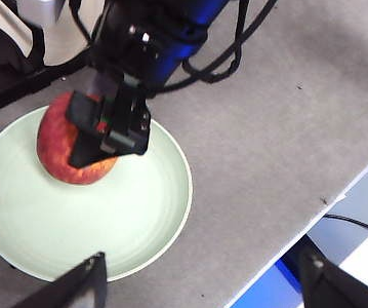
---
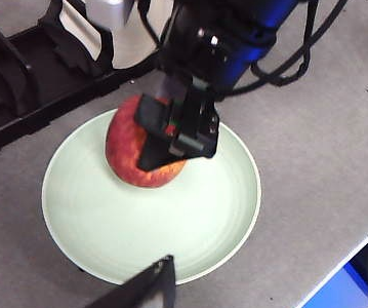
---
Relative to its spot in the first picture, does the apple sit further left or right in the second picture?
right

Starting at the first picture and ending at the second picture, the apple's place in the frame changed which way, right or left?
right

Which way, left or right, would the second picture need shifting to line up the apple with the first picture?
left

